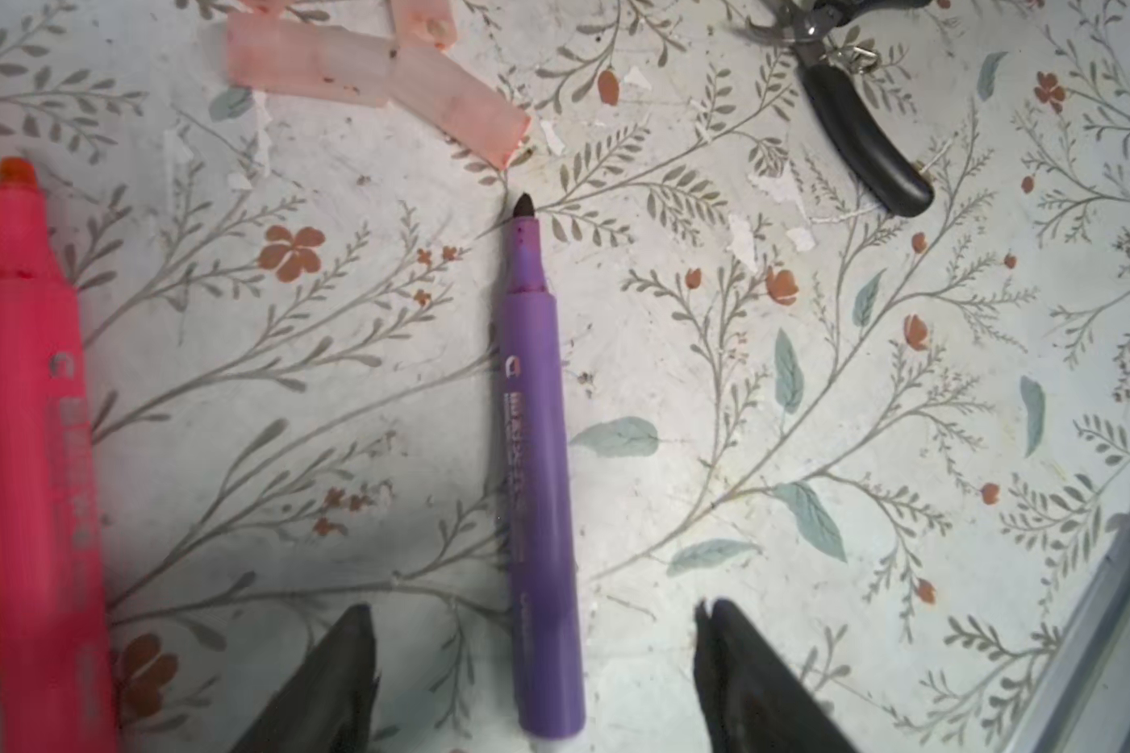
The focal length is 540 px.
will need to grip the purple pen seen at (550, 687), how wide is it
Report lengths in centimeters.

1.4cm.

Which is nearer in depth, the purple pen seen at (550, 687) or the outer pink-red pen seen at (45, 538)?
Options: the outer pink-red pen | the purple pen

the outer pink-red pen

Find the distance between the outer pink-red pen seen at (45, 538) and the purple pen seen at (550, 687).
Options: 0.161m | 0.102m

0.102m

